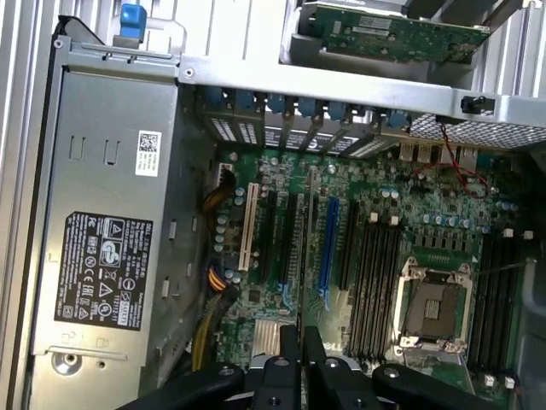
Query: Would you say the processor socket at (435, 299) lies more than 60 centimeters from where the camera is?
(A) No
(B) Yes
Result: A
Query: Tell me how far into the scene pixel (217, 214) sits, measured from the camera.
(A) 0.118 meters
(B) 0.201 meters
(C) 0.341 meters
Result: C
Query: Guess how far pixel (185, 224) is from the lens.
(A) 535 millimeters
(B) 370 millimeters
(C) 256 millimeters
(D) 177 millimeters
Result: C
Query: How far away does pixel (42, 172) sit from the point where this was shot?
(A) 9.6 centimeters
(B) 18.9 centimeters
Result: B
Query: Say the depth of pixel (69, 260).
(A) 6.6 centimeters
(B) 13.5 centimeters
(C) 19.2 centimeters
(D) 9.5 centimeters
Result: C
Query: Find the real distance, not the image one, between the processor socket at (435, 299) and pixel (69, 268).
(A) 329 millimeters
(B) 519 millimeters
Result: A
